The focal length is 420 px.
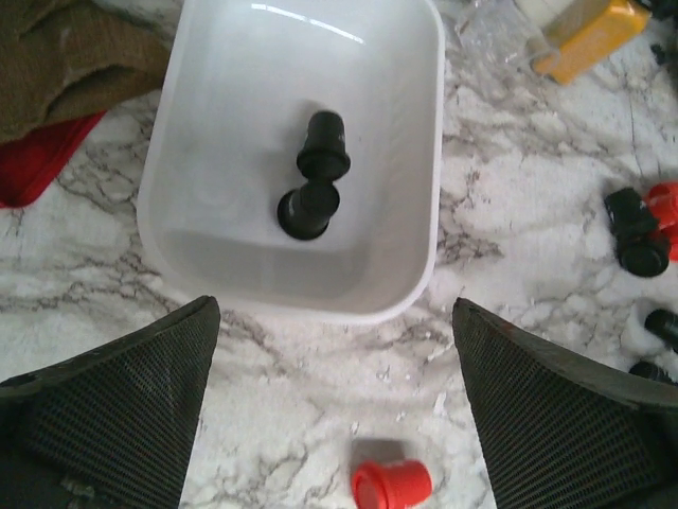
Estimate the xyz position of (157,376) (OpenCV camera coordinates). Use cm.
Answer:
(-4.5, 3.0, 10.2)

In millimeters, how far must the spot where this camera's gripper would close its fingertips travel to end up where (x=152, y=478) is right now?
73

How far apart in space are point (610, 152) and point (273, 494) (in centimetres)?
43.0

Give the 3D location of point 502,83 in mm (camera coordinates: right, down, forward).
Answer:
(152, -160, 380)

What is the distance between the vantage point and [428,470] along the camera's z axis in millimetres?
283

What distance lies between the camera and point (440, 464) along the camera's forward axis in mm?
287

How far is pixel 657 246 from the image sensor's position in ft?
1.163

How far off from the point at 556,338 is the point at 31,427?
363mm

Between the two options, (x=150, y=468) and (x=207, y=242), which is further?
(x=207, y=242)

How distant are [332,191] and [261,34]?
0.144 meters

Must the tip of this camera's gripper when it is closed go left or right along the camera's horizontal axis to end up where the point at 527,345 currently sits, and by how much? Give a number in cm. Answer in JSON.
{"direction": "right", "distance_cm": 5.0}

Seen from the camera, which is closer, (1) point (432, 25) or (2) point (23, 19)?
(2) point (23, 19)

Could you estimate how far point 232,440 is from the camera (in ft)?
0.812

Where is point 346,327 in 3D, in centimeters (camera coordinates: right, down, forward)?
(0.6, 4.9, 28.5)

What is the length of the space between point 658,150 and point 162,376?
527 millimetres

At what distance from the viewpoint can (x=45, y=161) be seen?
242mm

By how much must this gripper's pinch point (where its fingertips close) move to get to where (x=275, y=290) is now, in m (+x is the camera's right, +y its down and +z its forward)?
(-0.035, 0.004, 0.123)

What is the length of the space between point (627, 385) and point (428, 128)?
8.75 inches

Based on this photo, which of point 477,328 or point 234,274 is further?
point 234,274

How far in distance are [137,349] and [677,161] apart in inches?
21.71

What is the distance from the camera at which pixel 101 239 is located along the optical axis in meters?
0.246

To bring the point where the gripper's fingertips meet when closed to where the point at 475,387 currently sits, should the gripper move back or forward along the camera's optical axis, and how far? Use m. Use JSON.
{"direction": "back", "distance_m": 0.024}

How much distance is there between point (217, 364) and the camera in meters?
0.254

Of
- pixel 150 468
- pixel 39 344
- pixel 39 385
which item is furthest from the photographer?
pixel 39 344

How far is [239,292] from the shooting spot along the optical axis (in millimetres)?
264

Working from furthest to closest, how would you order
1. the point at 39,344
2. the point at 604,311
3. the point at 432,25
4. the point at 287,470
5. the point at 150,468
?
the point at 604,311 > the point at 432,25 > the point at 287,470 > the point at 39,344 > the point at 150,468

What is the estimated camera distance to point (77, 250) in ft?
0.791
